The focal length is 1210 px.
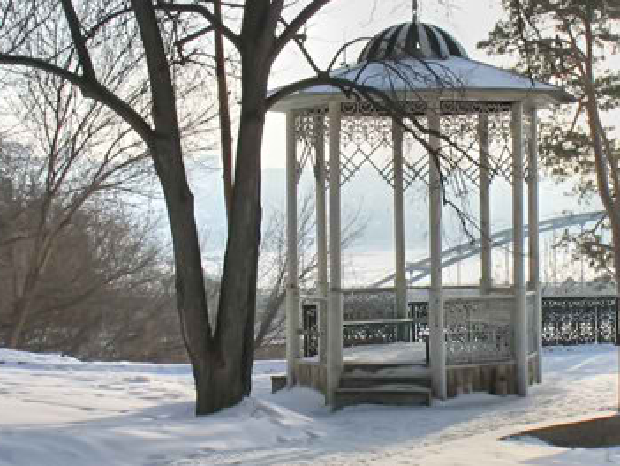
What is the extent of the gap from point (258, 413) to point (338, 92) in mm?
4058

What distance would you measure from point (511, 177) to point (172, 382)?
5.07m

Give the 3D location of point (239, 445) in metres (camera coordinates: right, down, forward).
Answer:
(-0.60, 1.81, 10.34)

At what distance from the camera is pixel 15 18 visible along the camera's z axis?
521 inches

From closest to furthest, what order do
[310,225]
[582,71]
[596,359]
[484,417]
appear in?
[484,417], [596,359], [582,71], [310,225]

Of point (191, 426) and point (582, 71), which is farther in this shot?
point (582, 71)

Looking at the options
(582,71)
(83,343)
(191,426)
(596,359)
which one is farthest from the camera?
(83,343)

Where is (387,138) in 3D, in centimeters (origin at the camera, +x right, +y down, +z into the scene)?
(95, -116, 1484)

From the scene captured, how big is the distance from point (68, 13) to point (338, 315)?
440cm

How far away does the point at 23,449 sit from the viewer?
8737 millimetres

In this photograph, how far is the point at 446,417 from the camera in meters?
12.9

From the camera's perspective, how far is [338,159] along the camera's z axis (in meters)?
14.3

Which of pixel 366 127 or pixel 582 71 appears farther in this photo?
pixel 582 71

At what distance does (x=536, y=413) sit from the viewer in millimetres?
12772

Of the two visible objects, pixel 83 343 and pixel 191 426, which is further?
pixel 83 343

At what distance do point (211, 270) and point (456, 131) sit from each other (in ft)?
142

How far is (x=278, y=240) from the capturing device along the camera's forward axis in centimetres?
4651

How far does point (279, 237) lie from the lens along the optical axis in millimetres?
45429

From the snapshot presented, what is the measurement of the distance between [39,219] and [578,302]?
625 inches

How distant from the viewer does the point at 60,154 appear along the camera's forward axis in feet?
104

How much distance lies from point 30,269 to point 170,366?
517 inches

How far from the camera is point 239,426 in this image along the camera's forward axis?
11.0m

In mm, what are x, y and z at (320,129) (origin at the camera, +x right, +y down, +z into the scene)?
(135, -1225, 14519)
